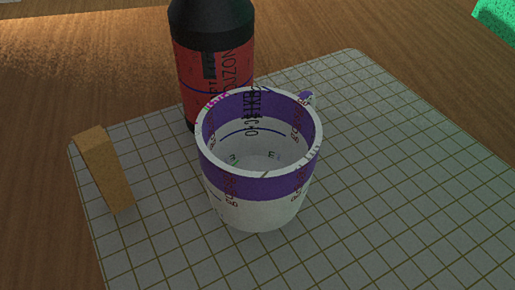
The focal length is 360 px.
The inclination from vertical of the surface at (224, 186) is 1 degree.
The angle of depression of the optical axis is 48 degrees.
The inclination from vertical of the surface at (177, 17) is 33 degrees.
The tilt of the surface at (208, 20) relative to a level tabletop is 57 degrees.
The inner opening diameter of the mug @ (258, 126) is 8.1cm.
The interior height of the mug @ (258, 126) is 7.4cm.
